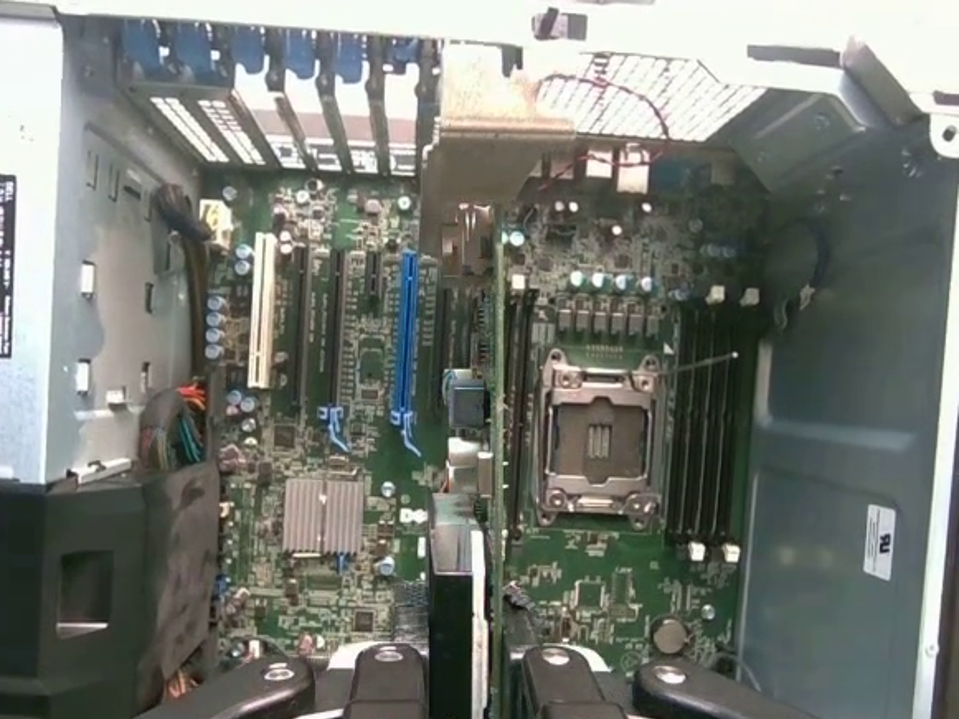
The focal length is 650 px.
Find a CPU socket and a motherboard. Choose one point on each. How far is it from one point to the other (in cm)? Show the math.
CPU socket: at (598, 411), depth: about 37.8 cm
Motherboard: at (377, 383), depth: about 37.7 cm
Gap in the image plane: about 12.9 cm
Depth gap = 37.8 - 37.7 = 0.1 cm
Total distance = sqrt(gap in the image plane^2 + depth gap^2) = sqrt(12.9^2 + 0.1^2) = 12.9 cm
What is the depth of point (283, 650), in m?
0.380
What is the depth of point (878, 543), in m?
0.276
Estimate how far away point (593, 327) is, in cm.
37.7
